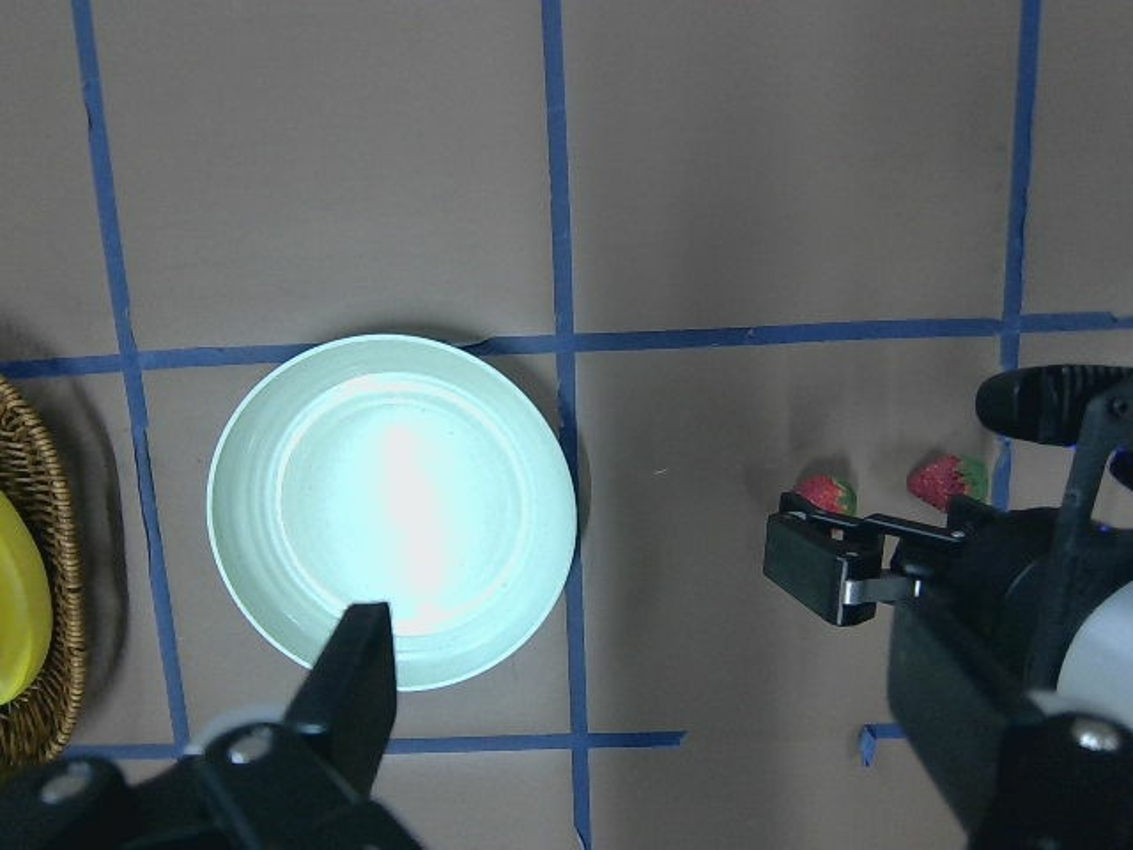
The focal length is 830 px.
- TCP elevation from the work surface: 11.7 inches
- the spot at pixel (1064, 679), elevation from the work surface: 8.9 inches
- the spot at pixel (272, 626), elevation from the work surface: 0.9 inches
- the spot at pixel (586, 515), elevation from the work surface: 0.0 inches
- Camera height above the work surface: 17.5 inches
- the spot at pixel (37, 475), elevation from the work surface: 0.7 inches
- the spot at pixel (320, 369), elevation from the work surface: 0.8 inches
